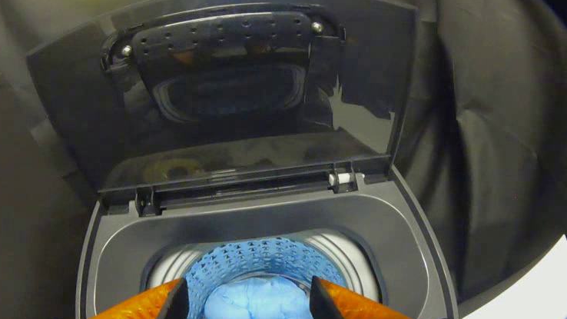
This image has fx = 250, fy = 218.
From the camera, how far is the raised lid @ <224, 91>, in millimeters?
199 mm
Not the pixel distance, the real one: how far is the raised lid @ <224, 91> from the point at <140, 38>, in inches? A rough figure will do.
3 in
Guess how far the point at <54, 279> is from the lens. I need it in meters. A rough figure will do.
0.15 m
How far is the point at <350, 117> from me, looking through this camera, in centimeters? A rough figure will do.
23 cm
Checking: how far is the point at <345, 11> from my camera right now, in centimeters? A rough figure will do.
16 cm
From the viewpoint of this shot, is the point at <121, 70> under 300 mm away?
Yes
